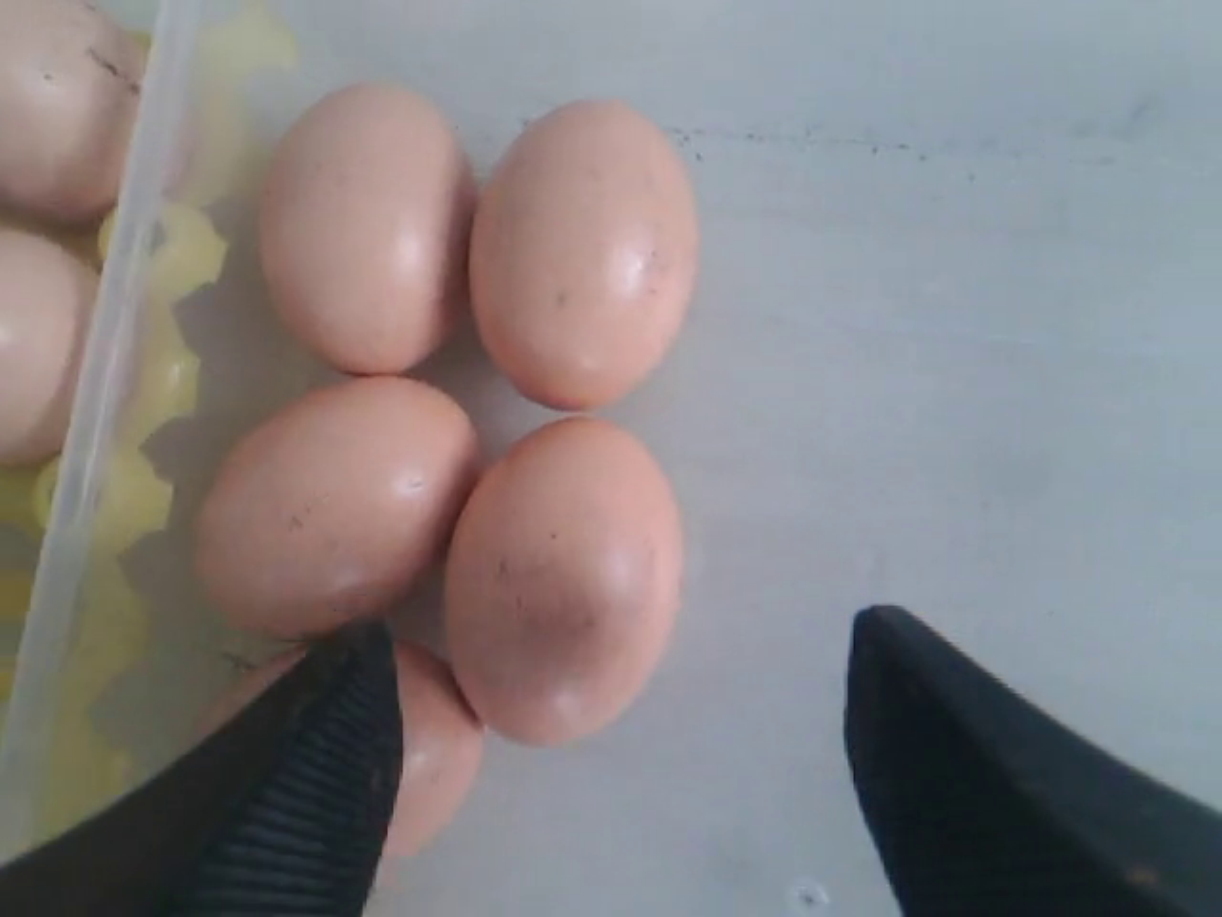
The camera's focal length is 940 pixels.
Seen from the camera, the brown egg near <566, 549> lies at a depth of 15.6 centimeters.
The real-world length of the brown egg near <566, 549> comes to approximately 5.6 centimeters.
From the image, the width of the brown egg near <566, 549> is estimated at 4.0 centimeters.
